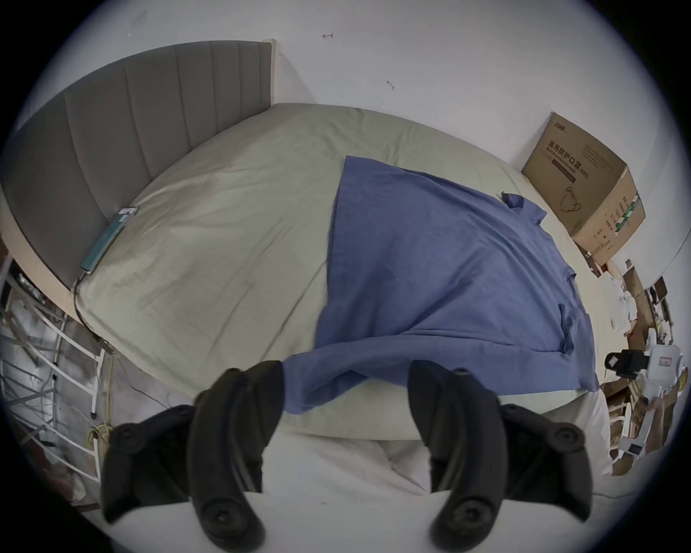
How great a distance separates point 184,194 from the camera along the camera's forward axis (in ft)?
0.939

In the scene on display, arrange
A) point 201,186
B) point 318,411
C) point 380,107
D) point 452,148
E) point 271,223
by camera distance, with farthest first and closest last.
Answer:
point 380,107 → point 452,148 → point 201,186 → point 271,223 → point 318,411

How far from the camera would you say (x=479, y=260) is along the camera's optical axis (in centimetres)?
28.1

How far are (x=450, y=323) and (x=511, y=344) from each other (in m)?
0.109

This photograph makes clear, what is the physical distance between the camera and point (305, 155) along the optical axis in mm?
393

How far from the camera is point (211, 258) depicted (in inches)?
8.68

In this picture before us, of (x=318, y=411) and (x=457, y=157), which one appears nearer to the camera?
(x=318, y=411)

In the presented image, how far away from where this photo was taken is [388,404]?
16.4 cm

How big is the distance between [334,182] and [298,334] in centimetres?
27.4

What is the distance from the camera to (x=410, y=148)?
0.517 metres

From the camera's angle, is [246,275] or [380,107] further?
[380,107]

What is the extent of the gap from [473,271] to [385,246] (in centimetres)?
13.7

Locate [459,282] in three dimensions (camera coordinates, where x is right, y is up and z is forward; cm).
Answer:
(15.3, -0.7, 24.9)

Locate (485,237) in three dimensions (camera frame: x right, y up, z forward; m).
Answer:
(0.265, 0.075, 0.327)

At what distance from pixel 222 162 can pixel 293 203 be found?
0.247 m

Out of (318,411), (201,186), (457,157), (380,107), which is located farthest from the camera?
(380,107)

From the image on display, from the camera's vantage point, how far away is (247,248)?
237 mm

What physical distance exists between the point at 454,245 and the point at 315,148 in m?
0.378

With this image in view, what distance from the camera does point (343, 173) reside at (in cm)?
35.8

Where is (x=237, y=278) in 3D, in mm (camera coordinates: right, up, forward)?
(-122, -2, 211)

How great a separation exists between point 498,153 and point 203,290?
142.7 cm

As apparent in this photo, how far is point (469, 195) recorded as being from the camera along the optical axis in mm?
389
